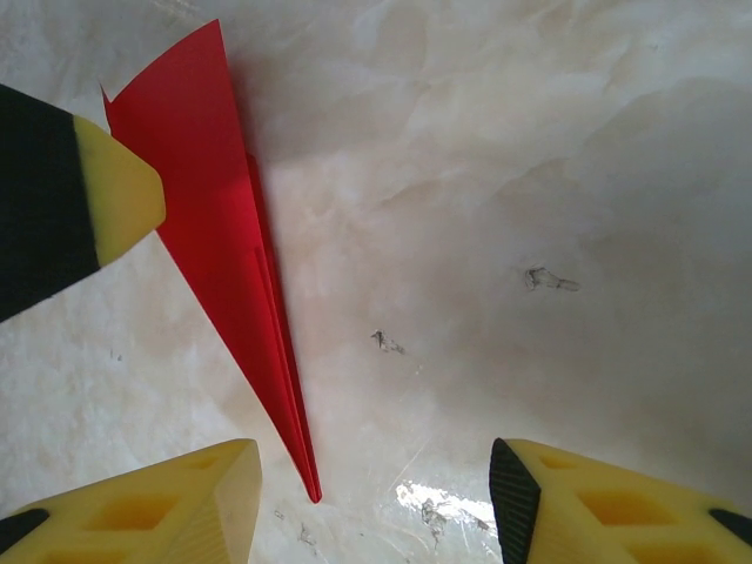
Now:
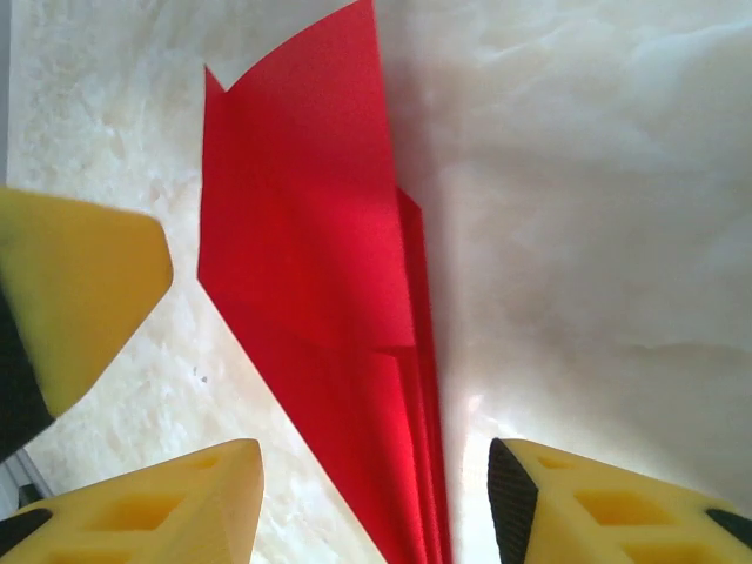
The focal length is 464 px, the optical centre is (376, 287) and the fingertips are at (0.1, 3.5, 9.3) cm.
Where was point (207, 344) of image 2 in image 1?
[119, 325]
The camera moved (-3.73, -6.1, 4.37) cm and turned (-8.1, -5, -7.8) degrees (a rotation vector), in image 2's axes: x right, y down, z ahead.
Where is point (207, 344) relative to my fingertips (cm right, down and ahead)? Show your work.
Match in image 1: (119, 325)
Lens distortion: small
Without the rotation = (119, 325) rotated by (8.1, 5, 7.8) degrees = (170, 228)
Shift in y = 228 − 344 = -116 px
Pixels from centre = 228 − 287 = -59 px
Depth = (focal length × move down − pixels from centre × move ahead) / shift = (464 × (-6.1) − (-59) × 4.37) / (-116) = (-2830.4 − (-257.83)) / (-116) = -2572.57 / (-116) = 22.2 cm
Right of the camera = (x − centre x) × depth / focal length = (207 − 376) × 22.2 / 464 = -8.1 cm
Down from the camera = (y − centre y) × depth / focal length = (344 − 287) × 22.2 / 464 = 2.7 cm
Offset = (right, down, depth) − fingertips = (-8.1, 2.7, 22.2) − (0.1, 3.5, 9.3) = (-8.2, -0.8, 12.9) cm
Would closing now pinch that exact spot? no
